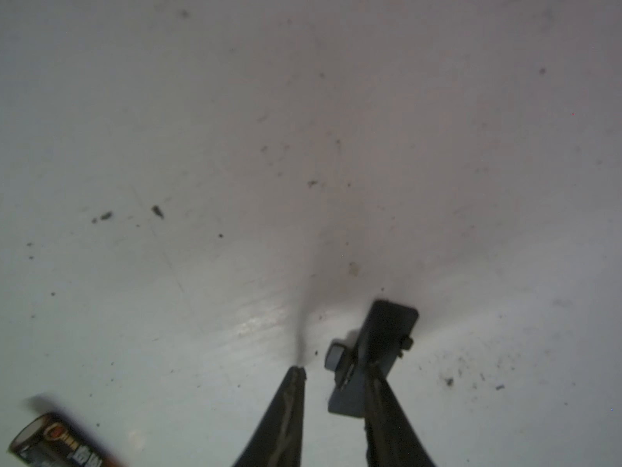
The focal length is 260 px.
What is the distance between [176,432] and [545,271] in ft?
0.535

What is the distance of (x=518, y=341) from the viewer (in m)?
0.093

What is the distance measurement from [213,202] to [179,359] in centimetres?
6.4

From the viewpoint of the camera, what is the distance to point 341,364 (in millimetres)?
101

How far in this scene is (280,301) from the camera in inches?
3.67

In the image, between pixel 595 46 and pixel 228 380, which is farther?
pixel 228 380

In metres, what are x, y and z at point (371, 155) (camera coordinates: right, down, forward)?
(0.017, -0.020, 0.071)

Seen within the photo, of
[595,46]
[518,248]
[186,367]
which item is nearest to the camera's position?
[595,46]

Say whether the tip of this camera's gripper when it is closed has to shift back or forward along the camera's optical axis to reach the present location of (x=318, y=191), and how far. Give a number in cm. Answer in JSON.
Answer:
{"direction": "back", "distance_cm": 1.9}

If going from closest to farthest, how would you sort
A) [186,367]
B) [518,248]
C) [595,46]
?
[595,46] < [518,248] < [186,367]

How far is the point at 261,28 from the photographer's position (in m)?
0.062

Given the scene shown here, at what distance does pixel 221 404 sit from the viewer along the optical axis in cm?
11.6

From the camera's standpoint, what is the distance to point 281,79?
0.066m

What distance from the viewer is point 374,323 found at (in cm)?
9.2

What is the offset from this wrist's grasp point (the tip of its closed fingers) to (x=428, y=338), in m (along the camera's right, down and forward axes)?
(0.037, -0.013, 0.001)

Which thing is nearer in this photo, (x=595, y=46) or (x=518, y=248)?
(x=595, y=46)

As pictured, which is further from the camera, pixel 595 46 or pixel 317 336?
pixel 317 336

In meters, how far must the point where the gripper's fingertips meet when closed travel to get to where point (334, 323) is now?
0.019

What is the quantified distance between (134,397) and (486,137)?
6.21 inches

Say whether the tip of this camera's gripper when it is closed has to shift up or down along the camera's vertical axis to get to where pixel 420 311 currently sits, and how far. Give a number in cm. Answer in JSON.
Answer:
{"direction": "up", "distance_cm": 2.4}

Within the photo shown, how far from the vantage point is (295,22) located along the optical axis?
0.061 m

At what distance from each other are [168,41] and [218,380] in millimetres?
109

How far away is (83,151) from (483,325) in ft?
0.448

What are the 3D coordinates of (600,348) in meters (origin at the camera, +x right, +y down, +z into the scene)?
(0.111, 0.041, 0.092)

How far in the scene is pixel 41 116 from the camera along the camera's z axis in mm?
73

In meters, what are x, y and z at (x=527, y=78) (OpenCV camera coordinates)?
(0.054, -0.036, 0.061)

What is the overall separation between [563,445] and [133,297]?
0.196 meters
